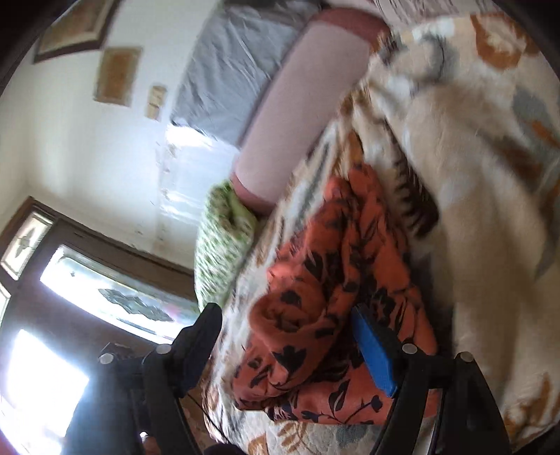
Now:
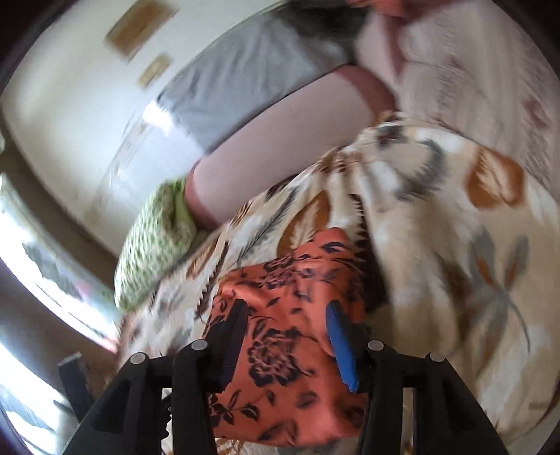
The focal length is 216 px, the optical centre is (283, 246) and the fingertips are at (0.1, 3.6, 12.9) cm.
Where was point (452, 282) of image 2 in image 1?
[514, 163]
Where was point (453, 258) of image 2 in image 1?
[502, 132]
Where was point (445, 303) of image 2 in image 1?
[513, 191]
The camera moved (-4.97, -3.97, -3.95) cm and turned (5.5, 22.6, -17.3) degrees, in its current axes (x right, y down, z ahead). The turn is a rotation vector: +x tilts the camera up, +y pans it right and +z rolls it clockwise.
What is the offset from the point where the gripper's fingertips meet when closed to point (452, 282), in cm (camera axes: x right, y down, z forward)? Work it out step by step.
In image 1: (514, 163)
Lens distortion: too large to triangulate
Estimated depth ≈ 15.3 cm
Right of the camera ≈ 15.7 cm
Down from the camera ≈ 3.4 cm
Offset = (right, down, depth) - fingertips = (15.7, 3.4, 15.3) - (0.1, 3.6, 12.9) = (15.6, -0.2, 2.4) cm
Would the fingertips close on that exact spot? no
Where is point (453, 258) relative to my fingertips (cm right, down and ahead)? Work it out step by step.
In image 1: (502, 132)
Lens distortion: too large to triangulate
Estimated depth ≈ 17.4 cm
Right of the camera ≈ 17.8 cm
Down from the camera ≈ 1.3 cm
Offset = (right, down, depth) - fingertips = (17.8, 1.3, 17.4) - (0.1, 3.6, 12.9) = (17.7, -2.3, 4.5) cm
Would the fingertips close on that exact spot? no
